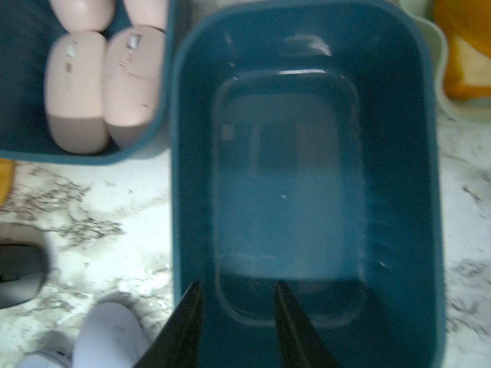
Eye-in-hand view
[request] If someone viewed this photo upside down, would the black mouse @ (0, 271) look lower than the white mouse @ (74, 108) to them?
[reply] no
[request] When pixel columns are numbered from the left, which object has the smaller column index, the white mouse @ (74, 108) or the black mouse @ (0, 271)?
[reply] the black mouse
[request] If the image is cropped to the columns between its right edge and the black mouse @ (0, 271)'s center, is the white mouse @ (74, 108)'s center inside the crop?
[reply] yes
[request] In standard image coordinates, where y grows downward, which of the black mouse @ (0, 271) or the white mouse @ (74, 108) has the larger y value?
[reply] the black mouse
